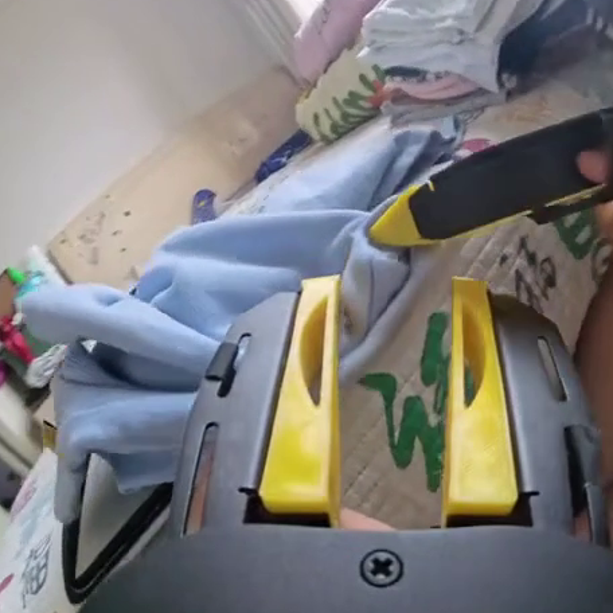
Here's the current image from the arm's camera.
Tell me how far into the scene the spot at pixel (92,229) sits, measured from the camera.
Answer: 2.21 m
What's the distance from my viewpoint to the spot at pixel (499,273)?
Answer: 0.26 m
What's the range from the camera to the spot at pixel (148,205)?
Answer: 2.27 m
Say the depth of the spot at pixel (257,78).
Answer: 2.32 m
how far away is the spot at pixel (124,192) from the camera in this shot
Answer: 2.24 m
